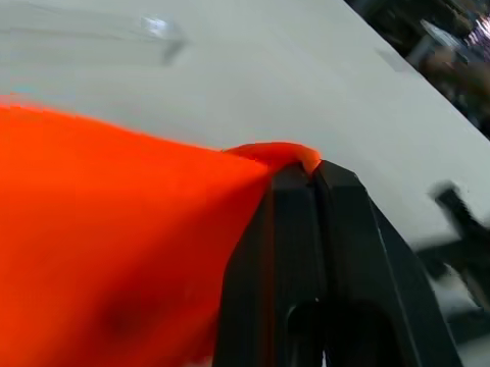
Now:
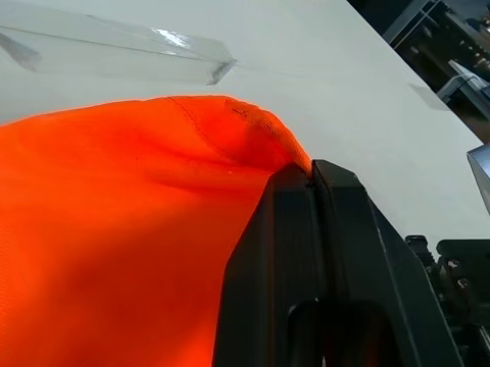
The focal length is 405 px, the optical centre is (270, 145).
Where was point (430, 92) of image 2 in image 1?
[397, 55]
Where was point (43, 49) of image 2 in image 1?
out of view
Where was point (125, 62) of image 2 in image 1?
[72, 50]
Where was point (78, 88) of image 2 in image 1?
[24, 78]
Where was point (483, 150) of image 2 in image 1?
moved
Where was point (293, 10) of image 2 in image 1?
out of view
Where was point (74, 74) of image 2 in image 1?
[20, 66]
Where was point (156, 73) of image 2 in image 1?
[105, 58]
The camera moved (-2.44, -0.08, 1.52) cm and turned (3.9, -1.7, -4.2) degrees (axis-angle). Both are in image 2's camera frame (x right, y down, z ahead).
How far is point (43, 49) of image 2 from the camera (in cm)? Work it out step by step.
Match in image 1: out of view, so can't triangulate
Depth: about 20.9 cm
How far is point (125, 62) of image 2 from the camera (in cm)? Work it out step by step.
Match in image 1: (72, 50)
Lens distortion: small
Without the rotation = (72, 50) rotated by (-3.9, 1.7, 4.2) degrees = (96, 66)
Parallax in x = 96 - 125 = -29 px
Pixels from centre = 96 - 270 = -174 px
Depth = (focal length * move right - pixels from centre * move ahead) / parallax = (405 * (-2.44) - (-174) * 1.52) / (-29) = (-988.2 - (-264.48)) / (-29) = -723.72 / (-29) = 25.0 cm
